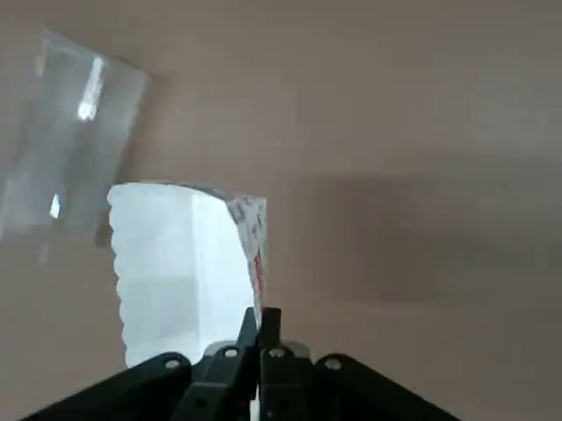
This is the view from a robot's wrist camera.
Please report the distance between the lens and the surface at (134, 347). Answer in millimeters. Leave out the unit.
183
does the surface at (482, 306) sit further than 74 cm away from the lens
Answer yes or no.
No
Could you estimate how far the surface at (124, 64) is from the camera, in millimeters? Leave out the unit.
392
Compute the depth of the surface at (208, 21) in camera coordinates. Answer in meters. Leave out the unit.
0.37
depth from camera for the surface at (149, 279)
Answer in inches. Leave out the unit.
7
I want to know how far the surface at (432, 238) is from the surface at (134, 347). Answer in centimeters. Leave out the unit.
31
